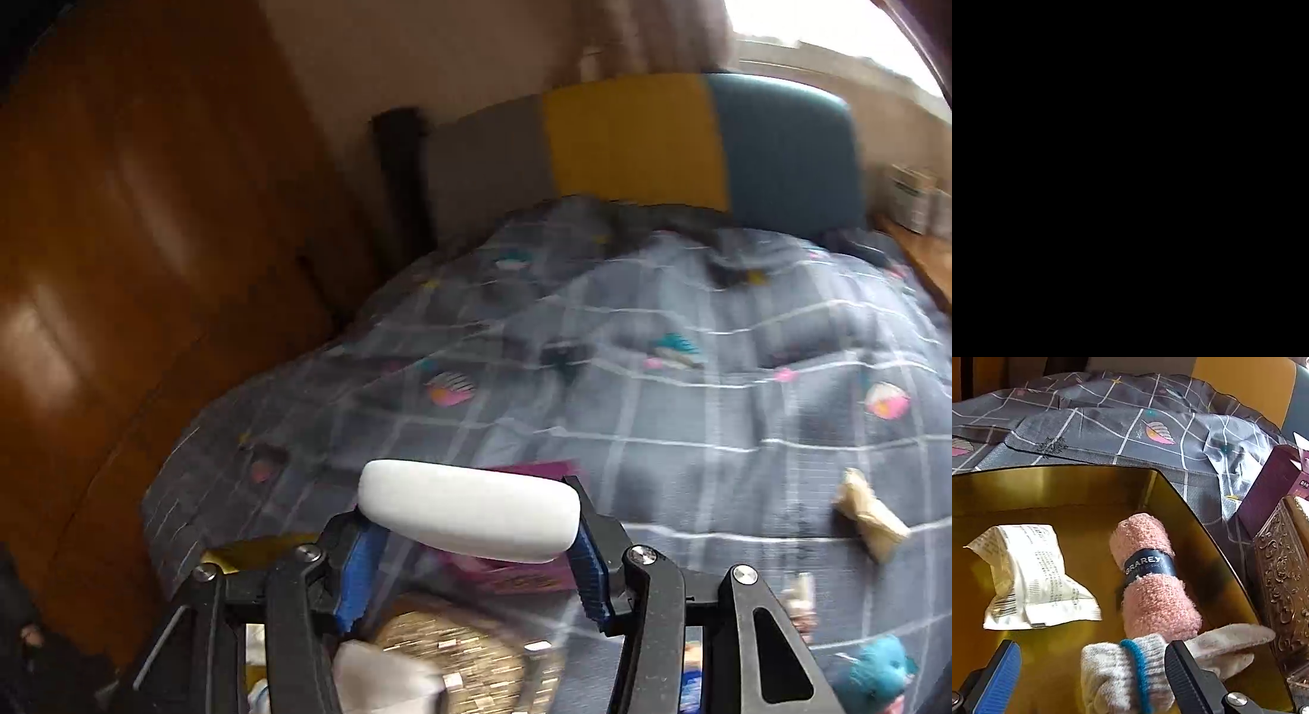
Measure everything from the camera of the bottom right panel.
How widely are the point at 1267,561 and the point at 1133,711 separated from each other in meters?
0.20

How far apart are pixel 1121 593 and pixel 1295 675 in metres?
0.16

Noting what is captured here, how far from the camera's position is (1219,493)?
1.171ft

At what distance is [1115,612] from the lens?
217mm

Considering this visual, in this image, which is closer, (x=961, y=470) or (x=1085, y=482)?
(x=1085, y=482)

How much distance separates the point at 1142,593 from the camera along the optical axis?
196 millimetres

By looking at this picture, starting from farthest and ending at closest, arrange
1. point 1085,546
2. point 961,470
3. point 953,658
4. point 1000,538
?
point 961,470 → point 1085,546 → point 1000,538 → point 953,658

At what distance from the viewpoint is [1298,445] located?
0.891ft

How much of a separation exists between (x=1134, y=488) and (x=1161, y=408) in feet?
1.36

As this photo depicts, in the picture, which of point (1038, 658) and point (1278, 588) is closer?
point (1038, 658)

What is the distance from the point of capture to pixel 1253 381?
0.82 m

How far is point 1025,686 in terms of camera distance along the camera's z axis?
155 mm

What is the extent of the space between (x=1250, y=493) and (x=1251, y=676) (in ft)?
0.83

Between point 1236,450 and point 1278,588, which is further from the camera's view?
point 1236,450

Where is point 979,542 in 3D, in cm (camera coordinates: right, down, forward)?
(-12.5, 0.3, 20.2)

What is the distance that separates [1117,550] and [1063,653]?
101mm

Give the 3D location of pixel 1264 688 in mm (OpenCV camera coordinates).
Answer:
(101, 104, 158)

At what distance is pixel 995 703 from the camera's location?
7.2 centimetres

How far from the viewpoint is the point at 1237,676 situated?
0.604 ft

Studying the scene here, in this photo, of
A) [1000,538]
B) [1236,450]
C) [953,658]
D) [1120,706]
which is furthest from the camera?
[1236,450]

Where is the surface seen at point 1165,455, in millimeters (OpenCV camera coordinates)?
(63, -139, 460)

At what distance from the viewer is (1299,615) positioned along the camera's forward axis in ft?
0.57

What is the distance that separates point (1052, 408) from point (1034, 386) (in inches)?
10.75
